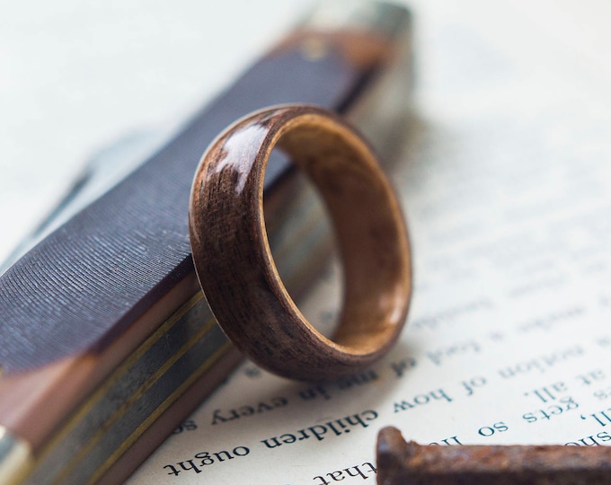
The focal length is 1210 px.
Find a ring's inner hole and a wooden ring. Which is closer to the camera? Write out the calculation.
Ring's inner hole: pixel (357, 230), depth ≈ 10.7 cm
Wooden ring: pixel (253, 261), depth ≈ 8.7 cm
Comparison: 8.7 < 10.7
Closer: wooden ring
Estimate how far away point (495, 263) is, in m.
0.11
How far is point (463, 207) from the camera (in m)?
0.12
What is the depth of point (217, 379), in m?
0.10
